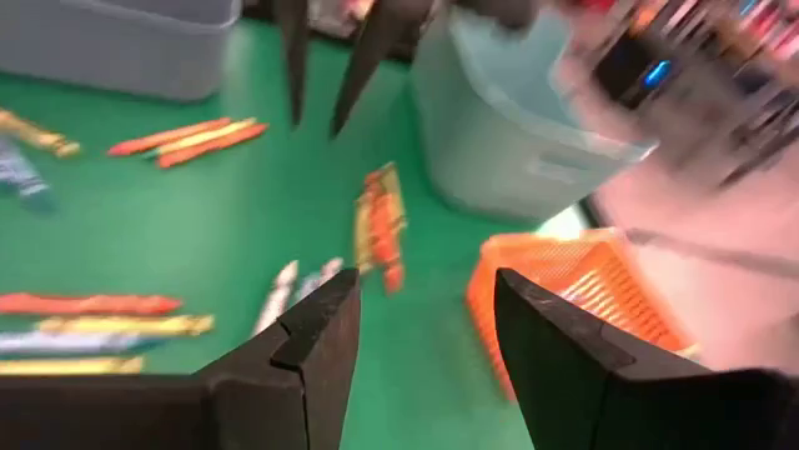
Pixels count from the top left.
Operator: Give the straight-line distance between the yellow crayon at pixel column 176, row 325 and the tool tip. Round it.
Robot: My estimate: 0.18 m.
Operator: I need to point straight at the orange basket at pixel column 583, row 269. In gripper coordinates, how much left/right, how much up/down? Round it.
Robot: Go 0.16 m right and 0.12 m down.
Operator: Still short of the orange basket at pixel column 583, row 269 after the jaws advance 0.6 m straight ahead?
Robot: no
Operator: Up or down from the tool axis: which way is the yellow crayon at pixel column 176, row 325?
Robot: Shift down.
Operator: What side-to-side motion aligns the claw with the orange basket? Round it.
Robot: Looks like 0.16 m right.
